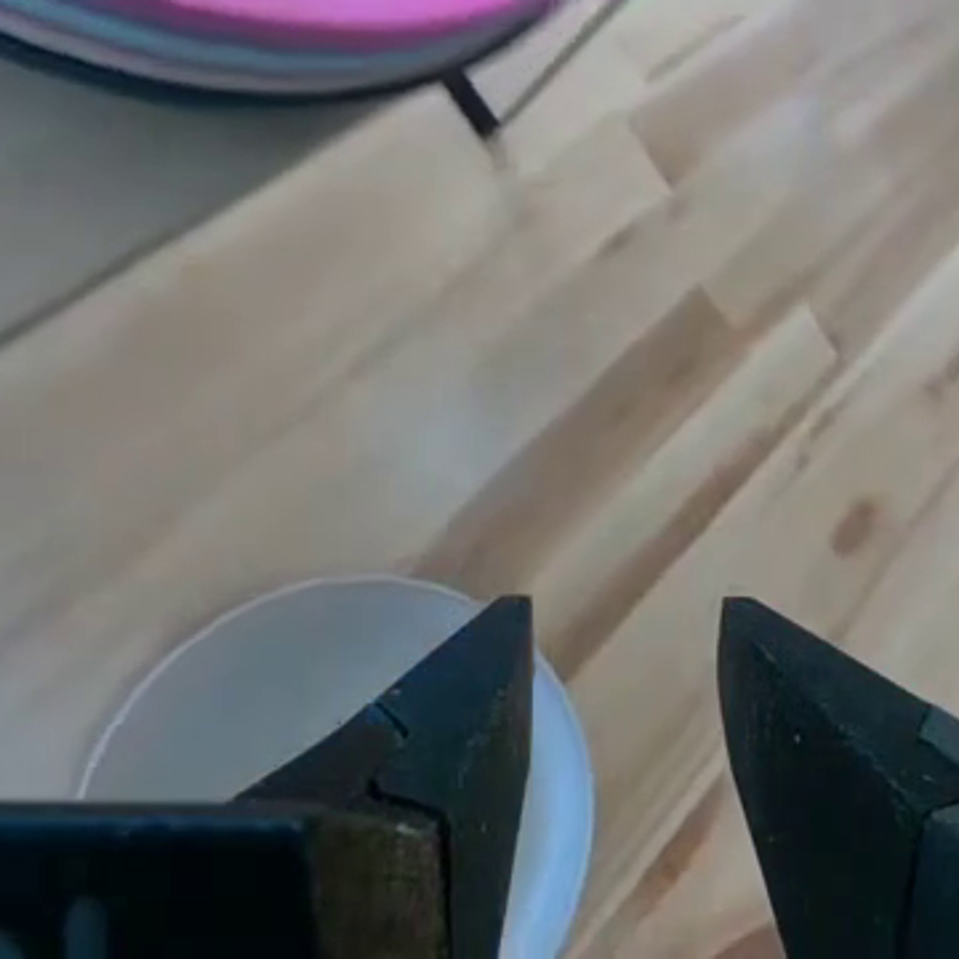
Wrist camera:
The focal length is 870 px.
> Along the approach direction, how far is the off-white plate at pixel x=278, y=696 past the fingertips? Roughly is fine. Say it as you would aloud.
One hundred seventy-three millimetres.
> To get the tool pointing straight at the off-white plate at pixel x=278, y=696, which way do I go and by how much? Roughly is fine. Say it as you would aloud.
One hundred thirteen millimetres left and one hundred twenty-four millimetres down.
